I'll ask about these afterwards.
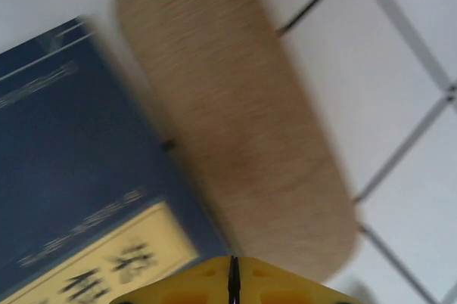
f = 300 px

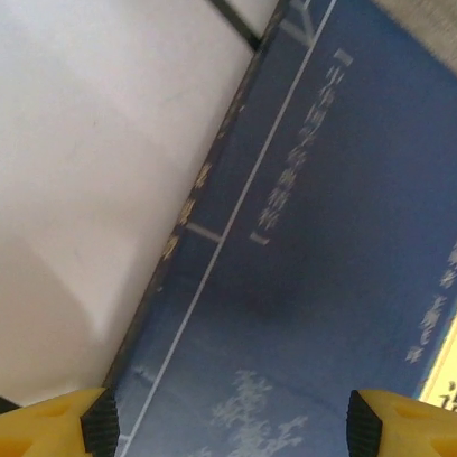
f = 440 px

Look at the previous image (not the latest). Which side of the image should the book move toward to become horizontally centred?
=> Right.
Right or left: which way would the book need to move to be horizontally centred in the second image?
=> Left.
